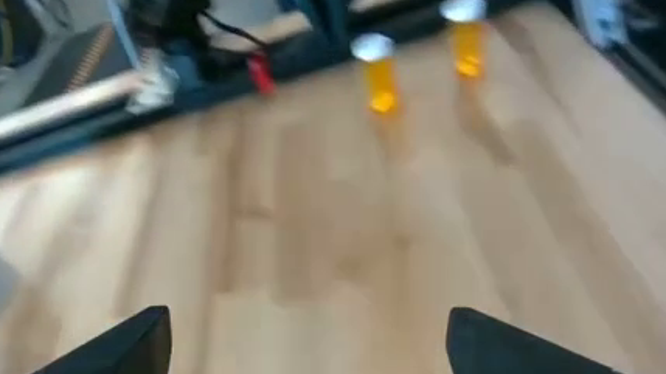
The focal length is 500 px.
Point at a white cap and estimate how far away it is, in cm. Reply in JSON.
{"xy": [373, 47], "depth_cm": 40.3}
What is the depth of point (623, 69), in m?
0.372
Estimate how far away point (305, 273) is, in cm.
34.4
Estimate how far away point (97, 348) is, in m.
0.083
